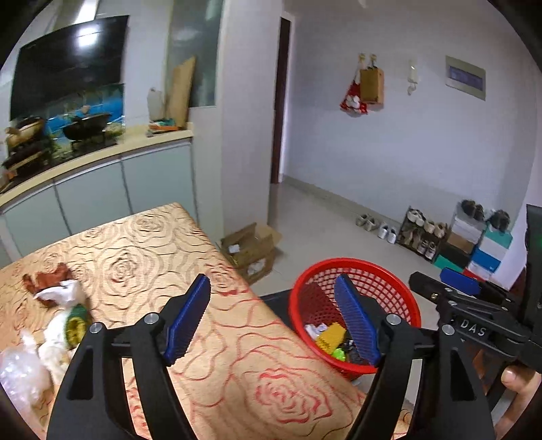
Find the depth of the surface at (x=174, y=213).
=> 42.5 centimeters
Find the depth of the table at pixel (x=142, y=250).
=> 31.3 centimeters
Find the depth of the surface at (x=261, y=143).
=> 96.3 centimeters
Find the depth of the surface at (x=321, y=269).
=> 32.7 centimeters
